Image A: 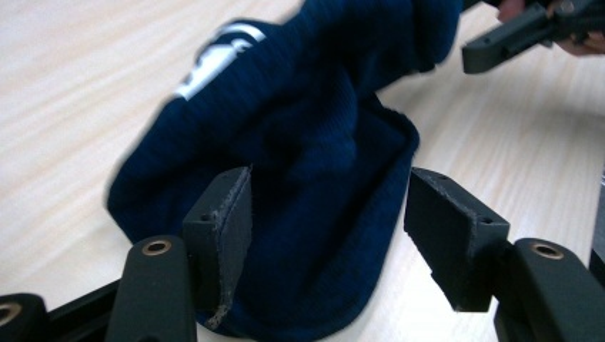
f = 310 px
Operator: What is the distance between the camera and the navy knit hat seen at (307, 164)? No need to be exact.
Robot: roughly 16 cm
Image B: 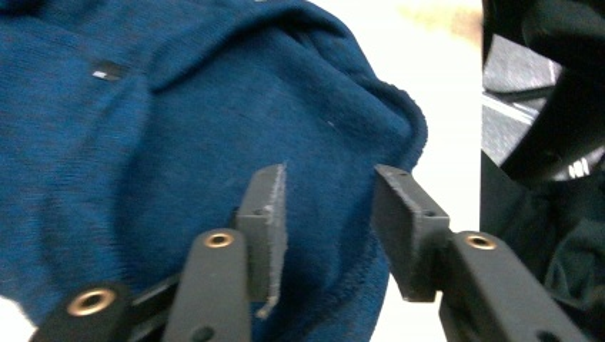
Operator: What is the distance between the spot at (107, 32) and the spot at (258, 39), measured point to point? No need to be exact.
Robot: roughly 9 cm
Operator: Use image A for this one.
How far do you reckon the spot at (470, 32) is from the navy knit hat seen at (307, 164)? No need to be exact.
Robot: roughly 30 cm
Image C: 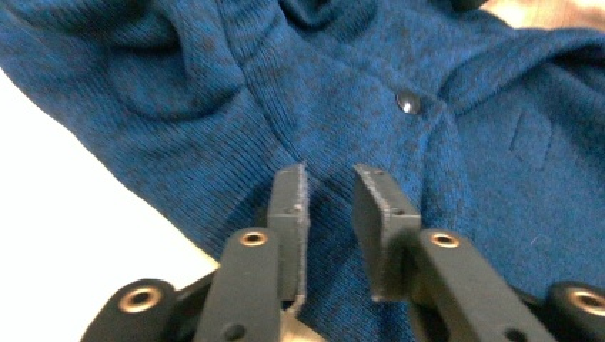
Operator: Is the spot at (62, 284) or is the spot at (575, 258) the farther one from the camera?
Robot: the spot at (575, 258)
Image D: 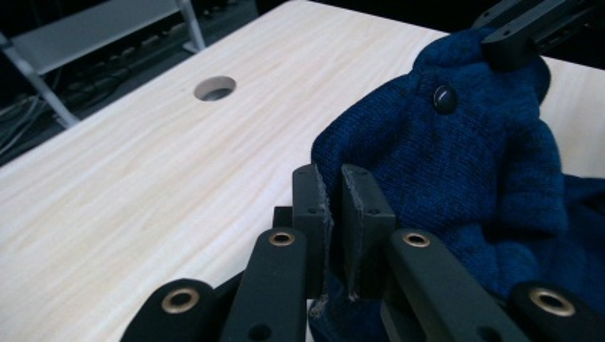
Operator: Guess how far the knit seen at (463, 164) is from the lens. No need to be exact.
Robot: roughly 11 cm
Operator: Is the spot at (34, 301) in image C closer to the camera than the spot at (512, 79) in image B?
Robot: yes
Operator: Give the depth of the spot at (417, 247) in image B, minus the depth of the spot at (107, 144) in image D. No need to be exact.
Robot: -24 cm
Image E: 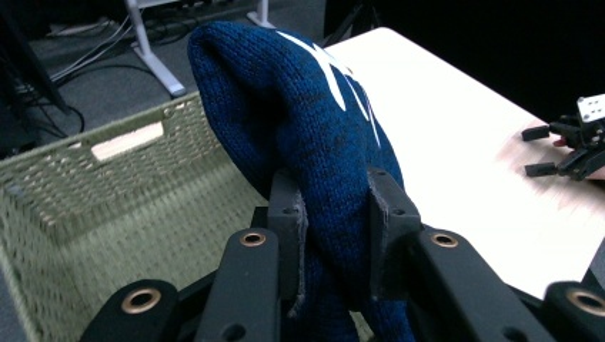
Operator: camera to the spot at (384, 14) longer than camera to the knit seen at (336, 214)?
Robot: yes
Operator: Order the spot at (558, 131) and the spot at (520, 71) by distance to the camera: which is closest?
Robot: the spot at (558, 131)
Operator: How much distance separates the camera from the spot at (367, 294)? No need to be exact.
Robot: roughly 9 cm
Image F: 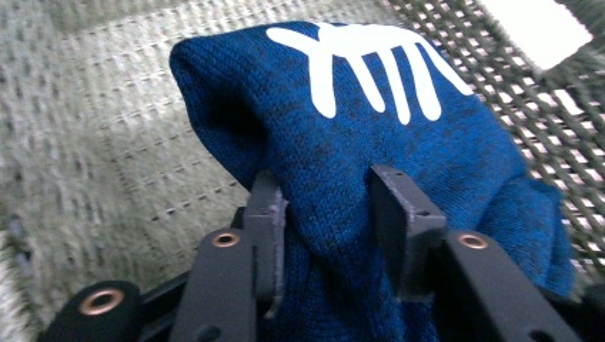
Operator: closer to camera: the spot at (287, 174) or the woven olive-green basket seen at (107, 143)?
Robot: the spot at (287, 174)
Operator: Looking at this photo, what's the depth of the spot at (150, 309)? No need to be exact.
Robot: roughly 6 cm
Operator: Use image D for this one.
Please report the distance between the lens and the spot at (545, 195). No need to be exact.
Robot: roughly 12 cm
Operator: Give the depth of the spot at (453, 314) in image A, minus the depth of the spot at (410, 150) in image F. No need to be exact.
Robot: 4 cm
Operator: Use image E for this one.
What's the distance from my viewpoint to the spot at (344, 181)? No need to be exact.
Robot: roughly 9 cm
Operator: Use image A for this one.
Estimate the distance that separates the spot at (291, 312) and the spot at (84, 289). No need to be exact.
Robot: roughly 11 cm
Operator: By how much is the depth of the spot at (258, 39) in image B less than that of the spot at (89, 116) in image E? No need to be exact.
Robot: 120 cm
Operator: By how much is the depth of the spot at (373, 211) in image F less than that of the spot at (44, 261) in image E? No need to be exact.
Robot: 21 cm
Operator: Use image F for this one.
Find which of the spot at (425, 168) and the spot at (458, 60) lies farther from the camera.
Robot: the spot at (458, 60)
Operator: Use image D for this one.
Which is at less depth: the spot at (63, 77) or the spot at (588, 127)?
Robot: the spot at (588, 127)
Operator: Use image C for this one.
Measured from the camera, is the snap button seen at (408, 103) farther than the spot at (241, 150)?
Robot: yes
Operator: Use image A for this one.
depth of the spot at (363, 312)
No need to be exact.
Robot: roughly 17 cm
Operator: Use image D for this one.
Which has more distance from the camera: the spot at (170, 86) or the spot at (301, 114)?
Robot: the spot at (170, 86)
